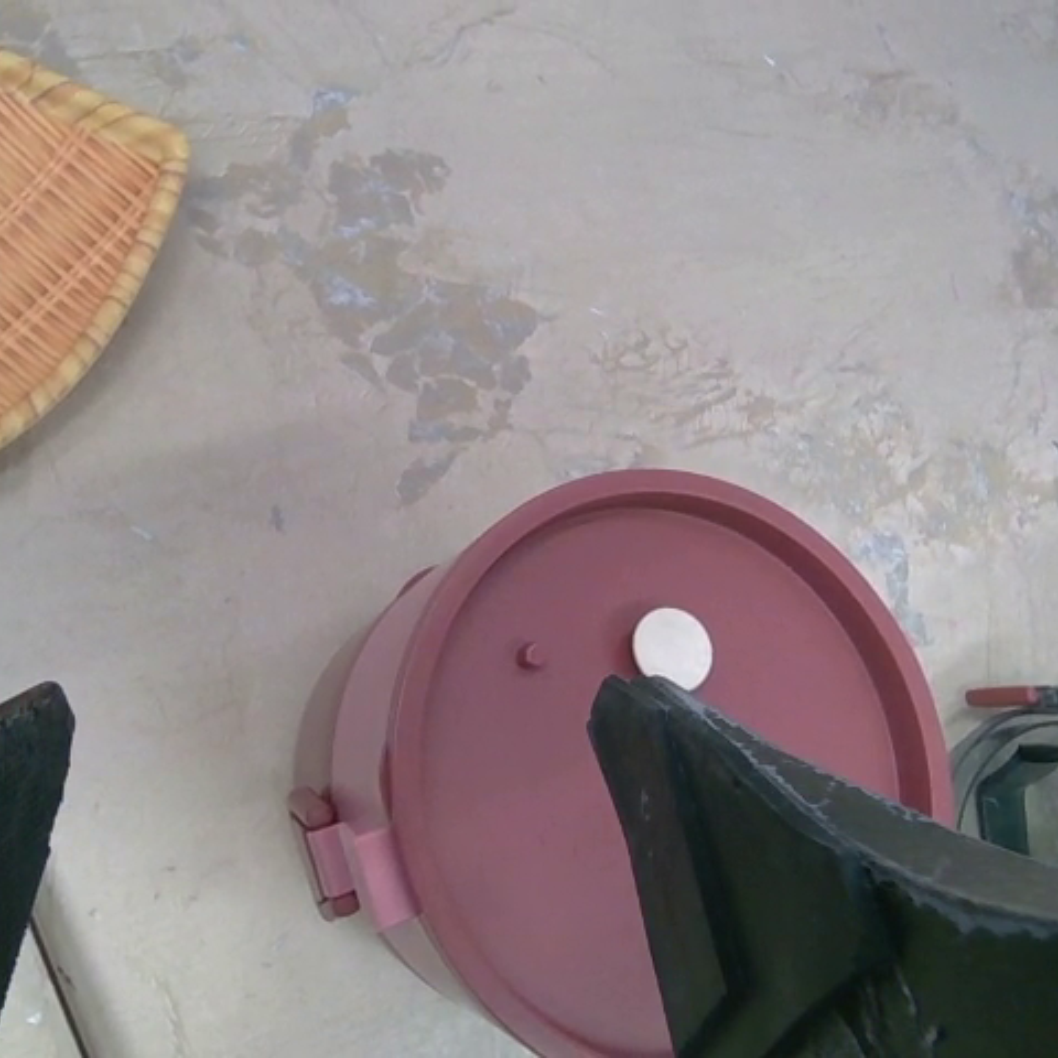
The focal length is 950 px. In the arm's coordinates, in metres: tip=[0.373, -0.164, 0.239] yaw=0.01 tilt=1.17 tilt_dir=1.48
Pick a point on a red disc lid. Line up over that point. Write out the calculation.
Red disc lid: pixel (640, 541)
Going straight down, the gripper lands at: (234, 779)
Gap right in the image ≈ 0.087 m
Gap up in the image ≈ 0.051 m
Image right, in the arm's axes = (cos(yaw), sin(yaw)) = (cos(0.01), sin(0.01)) = (1.000, 0.010)
Image up, in the arm's axes = (-sin(yaw), cos(yaw)) = (-0.010, 1.000)
Move = gap right × image right + gap up × image up = 0.087 × (1.000, 0.010) + 0.051 × (-0.010, 1.000) = (0.086, 0.052) m
Target = tip + move = (0.373, -0.164) + (0.086, 0.052) = (0.459, -0.112) m
Length of the move = √(0.086² + 0.052²) = 0.100 m
Lined up to begin with (within 0.02 m)? 0.100 ≥ 0.02, so no
